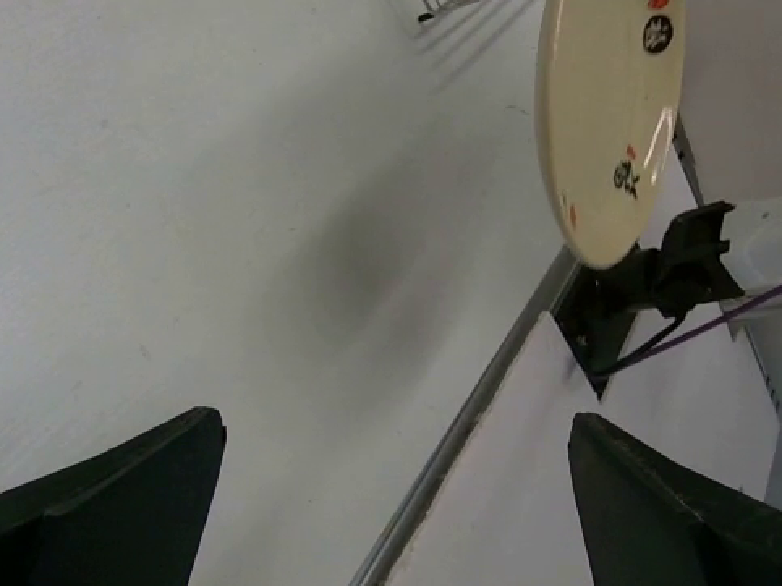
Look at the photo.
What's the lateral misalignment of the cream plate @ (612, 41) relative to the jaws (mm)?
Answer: Roughly 94 mm right for the cream plate @ (612, 41).
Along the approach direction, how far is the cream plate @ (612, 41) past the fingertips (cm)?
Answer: Around 21.2 cm forward.
